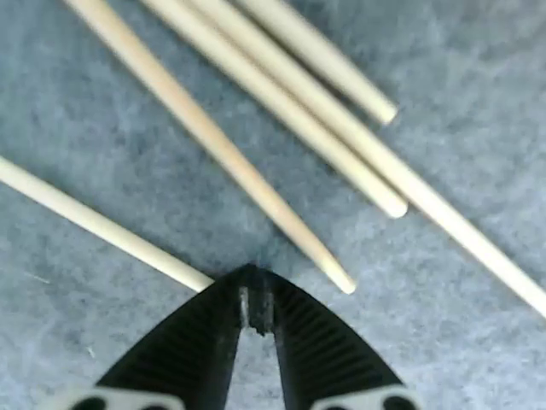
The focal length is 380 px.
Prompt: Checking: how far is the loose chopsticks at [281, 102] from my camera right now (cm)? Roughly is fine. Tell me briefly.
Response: It's about 9 centimeters away.

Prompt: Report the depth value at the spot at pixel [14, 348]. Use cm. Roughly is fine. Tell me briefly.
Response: Looks like 14 centimeters.

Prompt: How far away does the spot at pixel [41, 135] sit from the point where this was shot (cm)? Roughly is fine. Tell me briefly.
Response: I'd say 10 centimeters.

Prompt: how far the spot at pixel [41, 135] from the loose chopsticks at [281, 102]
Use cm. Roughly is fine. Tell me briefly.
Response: 6 centimeters or so.

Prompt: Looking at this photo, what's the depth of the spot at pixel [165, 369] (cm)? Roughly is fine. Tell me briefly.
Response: It's 8 centimeters away.

